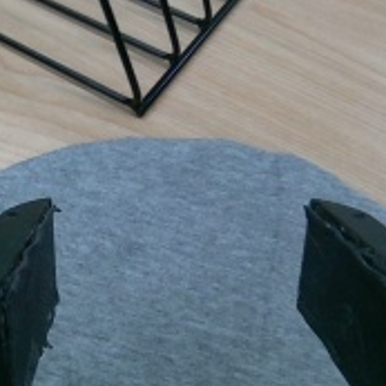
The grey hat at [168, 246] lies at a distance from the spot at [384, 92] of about 13 cm.
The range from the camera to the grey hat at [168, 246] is 17 cm.
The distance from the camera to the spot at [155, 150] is 18 cm.
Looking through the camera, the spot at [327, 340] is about 9 cm away.
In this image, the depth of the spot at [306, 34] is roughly 25 cm.
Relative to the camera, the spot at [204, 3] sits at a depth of 23 cm.
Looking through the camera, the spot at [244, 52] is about 23 cm away.
